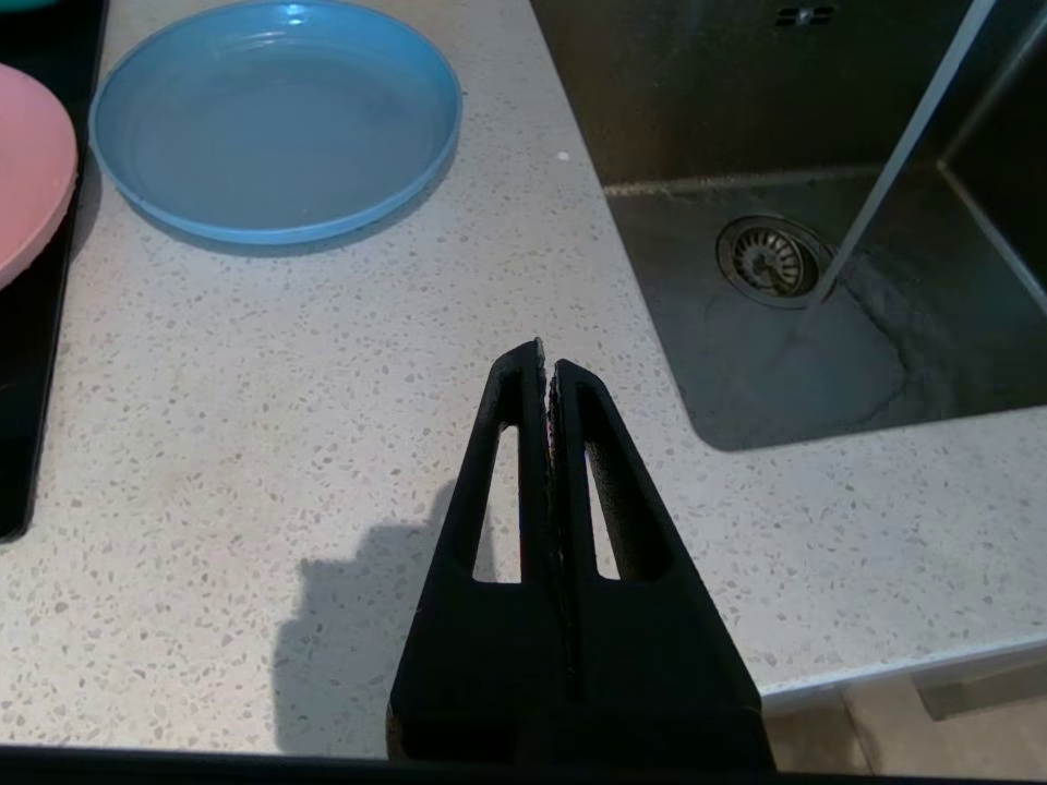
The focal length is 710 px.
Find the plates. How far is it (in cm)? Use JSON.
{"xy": [275, 120], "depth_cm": 40.4}
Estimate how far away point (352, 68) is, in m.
0.431
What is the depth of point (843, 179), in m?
0.724
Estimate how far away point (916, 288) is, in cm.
67.0
